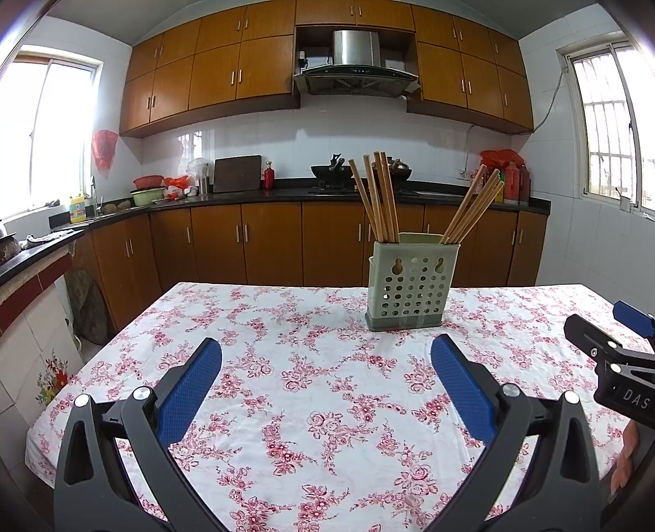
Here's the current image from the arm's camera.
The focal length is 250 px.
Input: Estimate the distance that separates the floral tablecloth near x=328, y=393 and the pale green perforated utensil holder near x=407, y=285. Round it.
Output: Roughly 0.2 metres
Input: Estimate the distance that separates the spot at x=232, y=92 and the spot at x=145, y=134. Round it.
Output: Roughly 1.1 metres
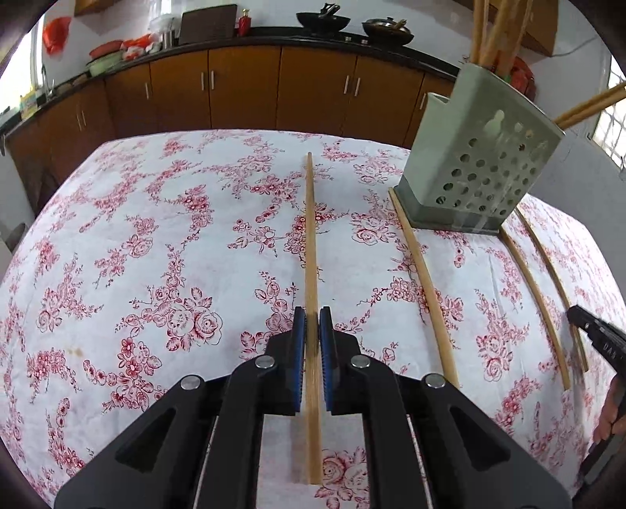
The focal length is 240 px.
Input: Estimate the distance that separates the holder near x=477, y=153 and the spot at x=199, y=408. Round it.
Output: Roughly 0.2 metres
